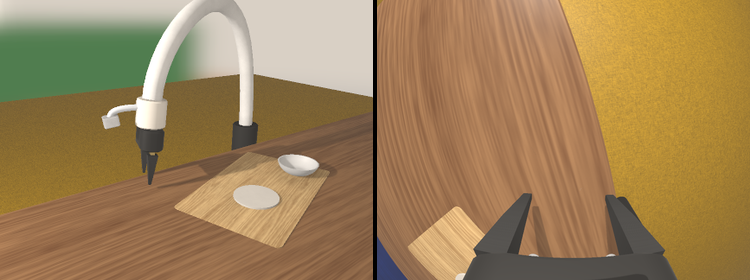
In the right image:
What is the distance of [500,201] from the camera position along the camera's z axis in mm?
166

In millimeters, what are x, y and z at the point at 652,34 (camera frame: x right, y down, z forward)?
(507, -600, 764)

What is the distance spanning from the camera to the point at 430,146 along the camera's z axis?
0.160 m

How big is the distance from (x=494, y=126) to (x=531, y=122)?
3.6 cm

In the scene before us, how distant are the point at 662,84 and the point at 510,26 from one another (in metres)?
0.914

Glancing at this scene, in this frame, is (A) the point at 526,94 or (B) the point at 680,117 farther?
(B) the point at 680,117

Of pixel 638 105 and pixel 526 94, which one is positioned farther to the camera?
pixel 638 105

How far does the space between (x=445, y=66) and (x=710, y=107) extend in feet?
4.110

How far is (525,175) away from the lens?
0.523 ft

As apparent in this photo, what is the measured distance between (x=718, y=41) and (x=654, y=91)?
75.0 cm

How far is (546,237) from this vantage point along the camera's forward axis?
17.0cm

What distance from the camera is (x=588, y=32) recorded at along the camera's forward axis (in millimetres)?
785

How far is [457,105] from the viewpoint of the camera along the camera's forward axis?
0.152 meters

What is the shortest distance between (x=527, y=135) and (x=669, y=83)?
3.125ft

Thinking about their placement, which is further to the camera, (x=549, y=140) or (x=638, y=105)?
(x=638, y=105)

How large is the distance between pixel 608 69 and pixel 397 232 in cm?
99.0

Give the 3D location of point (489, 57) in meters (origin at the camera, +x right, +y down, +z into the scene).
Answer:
(-0.071, -0.079, 0.144)

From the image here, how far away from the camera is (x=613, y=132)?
86.0cm

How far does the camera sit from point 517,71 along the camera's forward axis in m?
0.145

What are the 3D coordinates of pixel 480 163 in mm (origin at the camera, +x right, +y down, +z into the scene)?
(-84, 24, 160)

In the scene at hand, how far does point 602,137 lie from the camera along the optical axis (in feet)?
0.500
